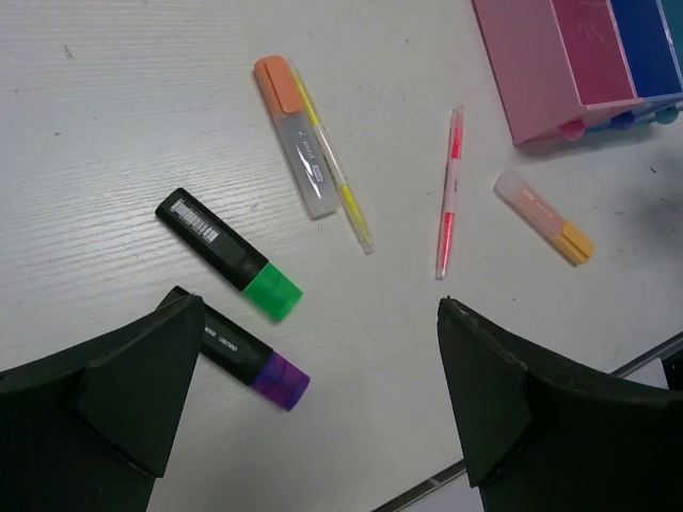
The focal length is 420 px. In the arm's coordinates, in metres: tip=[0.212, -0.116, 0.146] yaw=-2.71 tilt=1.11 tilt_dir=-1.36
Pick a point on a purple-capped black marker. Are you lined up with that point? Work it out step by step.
Purple-capped black marker: pixel (228, 346)
Going straight down, the gripper lands at: (241, 319)
Gap right in the picture ≈ -0.010 m
Gap up in the picture ≈ -0.016 m
Picture right, in the arm's axes = (cos(yaw), sin(yaw)) = (cos(-2.71), sin(-2.71)) = (-0.908, -0.418)
Picture up, in the arm's axes = (-sin(yaw), cos(yaw)) = (0.418, -0.908)
Move = gap right × picture right + gap up × picture up = -0.010 × (-0.908, -0.418) + (-0.016) × (0.418, -0.908) = (0.002, 0.019) m
Goal = tip + move = (0.212, -0.116) + (0.002, 0.019) = (0.214, -0.097) m
Length of the move = √(0.002² + 0.019²) = 0.019 m
Lined up (within 0.02 m)? 0.019 < 0.02, so yes
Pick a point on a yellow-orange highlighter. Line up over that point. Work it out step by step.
Yellow-orange highlighter: pixel (574, 245)
Going straight down, the gripper lands at: (241, 319)
Gap right in the picture ≈ 0.297 m
Gap up in the picture ≈ 0.071 m
Picture right, in the arm's axes = (cos(yaw), sin(yaw)) = (cos(-2.71), sin(-2.71)) = (-0.908, -0.418)
Picture up, in the arm's axes = (-sin(yaw), cos(yaw)) = (0.418, -0.908)
Move = gap right × picture right + gap up × picture up = 0.297 × (-0.908, -0.418) + 0.071 × (0.418, -0.908) = (-0.240, -0.189) m
Goal = tip + move = (0.212, -0.116) + (-0.240, -0.189) = (-0.028, -0.305) m
Length of the move = √((-0.240)² + (-0.189)²) = 0.305 m
Lined up already (within 0.02 m)? 0.305 ≥ 0.02, so no
